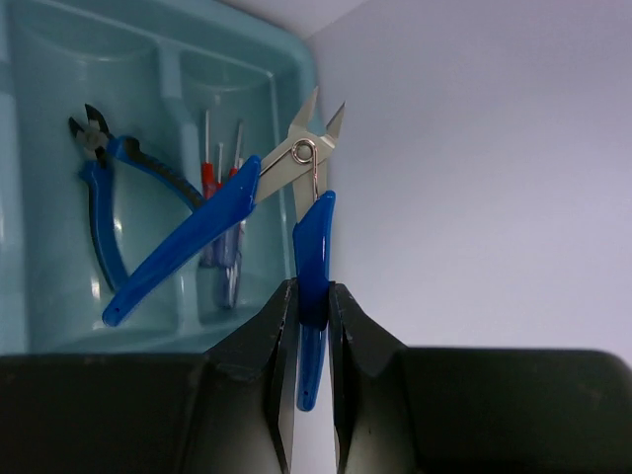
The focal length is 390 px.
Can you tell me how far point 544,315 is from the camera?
0.899 feet

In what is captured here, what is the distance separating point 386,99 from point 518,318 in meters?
0.211

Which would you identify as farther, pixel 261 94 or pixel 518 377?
pixel 261 94

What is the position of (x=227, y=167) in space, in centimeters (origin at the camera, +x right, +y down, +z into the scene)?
(-8.8, -7.1, 40.4)

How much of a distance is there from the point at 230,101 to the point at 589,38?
0.308 m

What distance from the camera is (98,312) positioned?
1.029 ft

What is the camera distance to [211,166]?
0.386 metres

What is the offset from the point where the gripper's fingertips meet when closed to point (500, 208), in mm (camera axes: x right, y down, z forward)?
(140, -41, 139)

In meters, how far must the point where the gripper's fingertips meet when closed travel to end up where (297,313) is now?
0.018

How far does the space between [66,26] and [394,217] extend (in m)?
0.302

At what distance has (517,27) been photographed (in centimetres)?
26.9

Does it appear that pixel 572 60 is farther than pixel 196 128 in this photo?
No

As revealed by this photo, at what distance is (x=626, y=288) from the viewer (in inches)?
9.51

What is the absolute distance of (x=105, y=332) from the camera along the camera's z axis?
31.6 centimetres

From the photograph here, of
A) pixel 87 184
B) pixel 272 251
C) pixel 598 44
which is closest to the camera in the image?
pixel 598 44

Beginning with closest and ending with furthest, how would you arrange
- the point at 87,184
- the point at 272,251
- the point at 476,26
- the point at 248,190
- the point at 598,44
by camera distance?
the point at 248,190, the point at 598,44, the point at 476,26, the point at 87,184, the point at 272,251

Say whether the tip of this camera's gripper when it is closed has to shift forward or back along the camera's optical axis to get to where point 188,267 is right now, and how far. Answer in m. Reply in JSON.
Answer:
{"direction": "forward", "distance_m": 0.174}

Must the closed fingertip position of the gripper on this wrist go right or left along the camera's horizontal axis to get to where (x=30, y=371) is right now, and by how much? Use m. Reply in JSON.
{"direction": "left", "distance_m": 0.024}

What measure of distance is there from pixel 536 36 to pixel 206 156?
11.55 inches

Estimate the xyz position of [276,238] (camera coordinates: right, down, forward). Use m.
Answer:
(-0.038, 0.003, 0.404)

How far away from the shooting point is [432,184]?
12.74 inches

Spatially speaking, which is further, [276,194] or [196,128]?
[276,194]

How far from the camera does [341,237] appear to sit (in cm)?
39.5

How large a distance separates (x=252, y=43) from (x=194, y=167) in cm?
13.1

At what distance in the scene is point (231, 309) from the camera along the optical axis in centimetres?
39.1

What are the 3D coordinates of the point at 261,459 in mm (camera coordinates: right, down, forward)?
(-9, 40, 68)

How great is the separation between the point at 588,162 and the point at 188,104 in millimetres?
323
